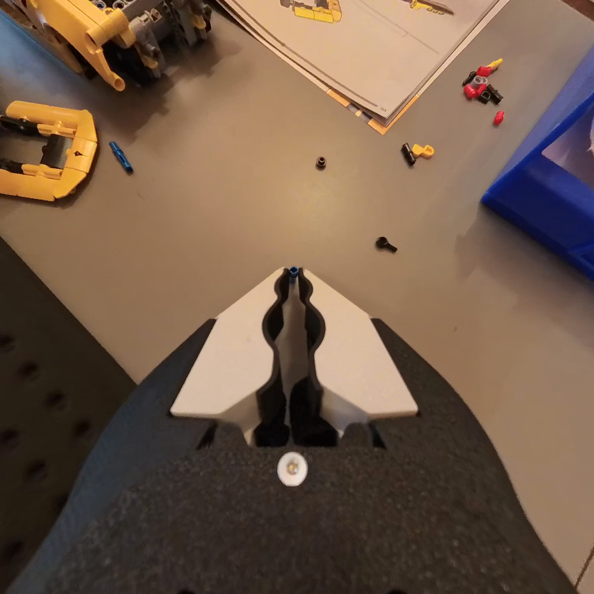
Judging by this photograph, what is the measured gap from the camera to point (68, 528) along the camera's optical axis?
4.5 centimetres

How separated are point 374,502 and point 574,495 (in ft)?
0.688

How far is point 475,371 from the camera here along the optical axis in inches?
6.50

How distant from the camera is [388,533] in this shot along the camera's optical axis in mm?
42

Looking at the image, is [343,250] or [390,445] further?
[343,250]

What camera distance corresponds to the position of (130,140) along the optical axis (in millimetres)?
182

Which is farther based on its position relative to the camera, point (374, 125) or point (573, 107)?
point (374, 125)

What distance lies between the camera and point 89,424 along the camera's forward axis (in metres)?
0.131

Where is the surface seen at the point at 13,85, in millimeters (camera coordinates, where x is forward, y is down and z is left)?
(184, -157, 210)

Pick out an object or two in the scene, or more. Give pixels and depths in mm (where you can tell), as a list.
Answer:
- grey table (225,199): 178 mm
- small blue pin (293,271)

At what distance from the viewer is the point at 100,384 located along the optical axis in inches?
5.52

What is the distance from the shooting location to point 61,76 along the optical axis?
0.188 metres

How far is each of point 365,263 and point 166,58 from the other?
224 mm

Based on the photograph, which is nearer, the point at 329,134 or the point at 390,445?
the point at 390,445

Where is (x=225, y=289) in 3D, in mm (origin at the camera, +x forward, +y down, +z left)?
(167, -5, 48)

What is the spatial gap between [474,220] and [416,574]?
0.210m

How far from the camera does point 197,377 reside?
0.073 m

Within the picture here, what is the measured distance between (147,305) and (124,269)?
0.098 feet
